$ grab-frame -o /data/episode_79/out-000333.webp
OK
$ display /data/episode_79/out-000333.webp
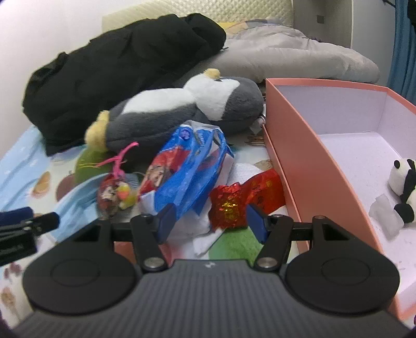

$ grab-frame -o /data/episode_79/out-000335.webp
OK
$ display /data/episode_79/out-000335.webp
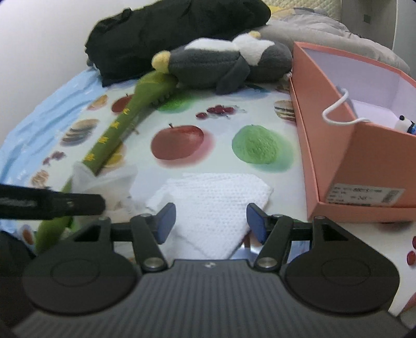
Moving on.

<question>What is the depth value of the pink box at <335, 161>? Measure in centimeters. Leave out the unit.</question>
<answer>13.3</answer>
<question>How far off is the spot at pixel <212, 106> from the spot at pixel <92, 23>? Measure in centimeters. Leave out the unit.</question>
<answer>180.9</answer>
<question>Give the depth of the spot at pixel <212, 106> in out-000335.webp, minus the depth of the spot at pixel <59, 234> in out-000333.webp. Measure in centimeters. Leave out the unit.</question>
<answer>19.6</answer>
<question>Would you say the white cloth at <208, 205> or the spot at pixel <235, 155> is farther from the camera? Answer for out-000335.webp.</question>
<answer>spot at pixel <235, 155></answer>
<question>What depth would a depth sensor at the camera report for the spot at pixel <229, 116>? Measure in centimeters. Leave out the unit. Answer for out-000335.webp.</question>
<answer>33.7</answer>
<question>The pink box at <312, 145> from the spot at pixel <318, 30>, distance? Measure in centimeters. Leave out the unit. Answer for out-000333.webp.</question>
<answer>214.0</answer>
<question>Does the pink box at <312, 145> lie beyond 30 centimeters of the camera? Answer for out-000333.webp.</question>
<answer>no</answer>
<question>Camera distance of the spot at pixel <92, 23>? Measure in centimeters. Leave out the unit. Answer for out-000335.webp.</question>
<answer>119.1</answer>
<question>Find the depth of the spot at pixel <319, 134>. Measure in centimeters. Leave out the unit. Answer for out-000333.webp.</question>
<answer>35.1</answer>
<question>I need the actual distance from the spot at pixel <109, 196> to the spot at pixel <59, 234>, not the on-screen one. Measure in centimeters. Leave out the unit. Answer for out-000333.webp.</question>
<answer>9.1</answer>
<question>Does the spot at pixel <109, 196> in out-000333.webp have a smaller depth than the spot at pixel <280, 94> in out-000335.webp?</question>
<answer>yes</answer>
